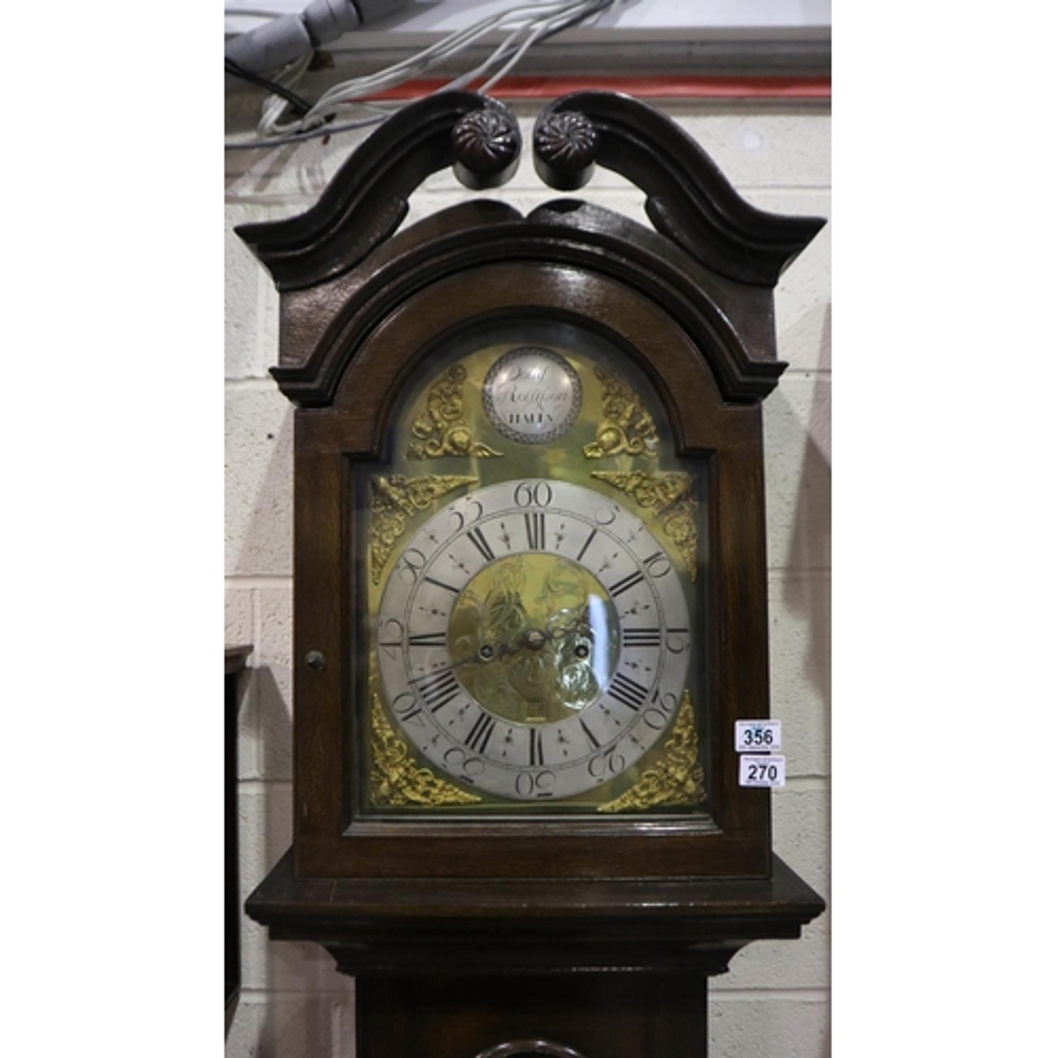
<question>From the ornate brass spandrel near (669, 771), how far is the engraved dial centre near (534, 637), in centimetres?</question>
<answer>Roughly 17 cm.</answer>
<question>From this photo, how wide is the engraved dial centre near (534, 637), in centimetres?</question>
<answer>Looks like 15 cm.</answer>
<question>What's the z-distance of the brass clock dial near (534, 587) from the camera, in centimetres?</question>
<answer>118 cm from the camera.</answer>
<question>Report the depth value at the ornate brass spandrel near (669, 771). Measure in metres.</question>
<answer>That's 1.17 m.</answer>
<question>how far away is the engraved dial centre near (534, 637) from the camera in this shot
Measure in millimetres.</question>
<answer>I'd say 1177 mm.</answer>
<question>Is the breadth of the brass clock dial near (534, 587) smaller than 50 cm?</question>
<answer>yes</answer>
